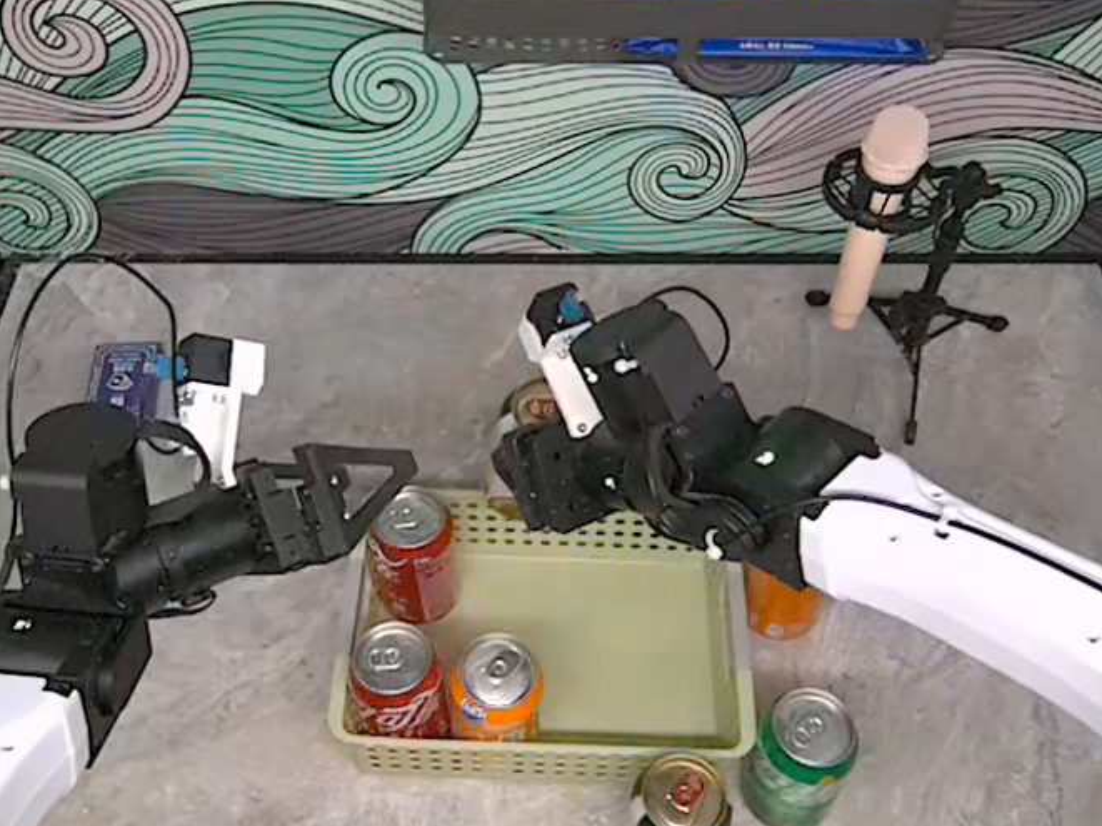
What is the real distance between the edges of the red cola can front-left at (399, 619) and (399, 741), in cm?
8.2
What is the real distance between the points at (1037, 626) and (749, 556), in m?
0.137
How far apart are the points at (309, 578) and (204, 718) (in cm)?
14.1
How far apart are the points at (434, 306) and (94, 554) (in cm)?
63.0
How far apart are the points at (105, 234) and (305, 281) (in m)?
0.224
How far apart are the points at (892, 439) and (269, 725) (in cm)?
59.6
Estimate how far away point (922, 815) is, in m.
0.878
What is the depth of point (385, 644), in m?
0.841
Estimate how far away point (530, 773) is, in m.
0.870
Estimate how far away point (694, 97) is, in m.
1.150
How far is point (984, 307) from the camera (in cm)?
120.4
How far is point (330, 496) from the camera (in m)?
0.693
